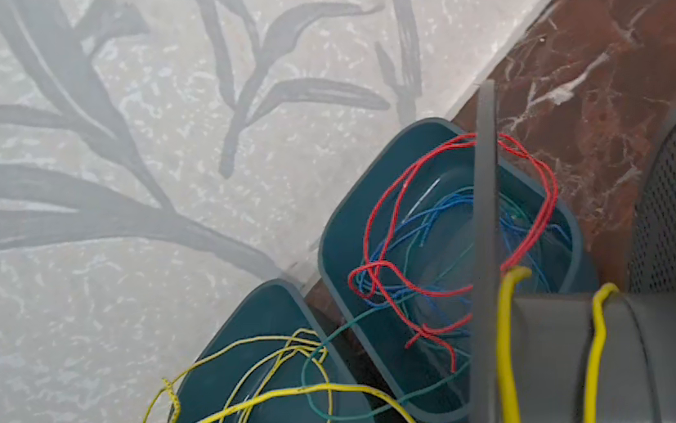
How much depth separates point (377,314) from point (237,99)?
89 millimeters
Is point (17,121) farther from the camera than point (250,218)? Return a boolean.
false
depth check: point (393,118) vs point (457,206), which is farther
point (393,118)
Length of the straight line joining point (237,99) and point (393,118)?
156 millimeters
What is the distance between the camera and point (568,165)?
434 millimeters
